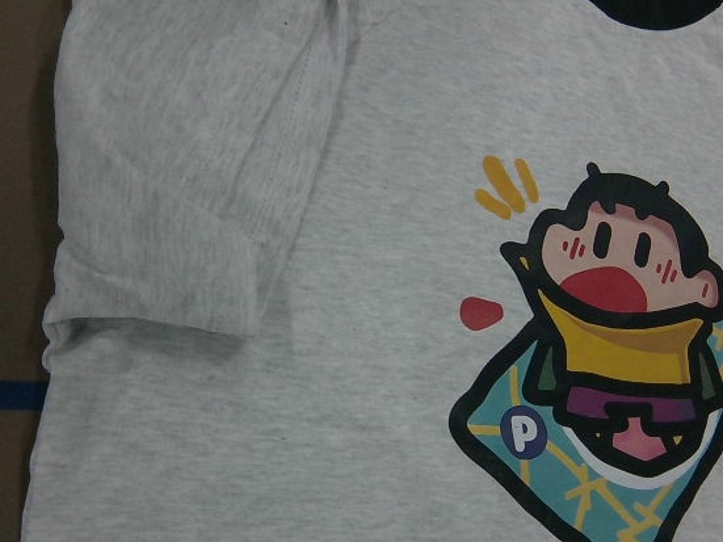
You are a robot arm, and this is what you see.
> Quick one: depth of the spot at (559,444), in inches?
Around 11.4 in.
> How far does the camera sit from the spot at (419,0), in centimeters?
Around 30.1 cm.
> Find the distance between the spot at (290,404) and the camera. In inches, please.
Around 9.8 in.
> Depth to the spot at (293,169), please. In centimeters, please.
Around 26.6 cm.
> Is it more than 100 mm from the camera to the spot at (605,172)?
Yes.
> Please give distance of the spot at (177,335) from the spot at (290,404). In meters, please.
Around 0.053 m.
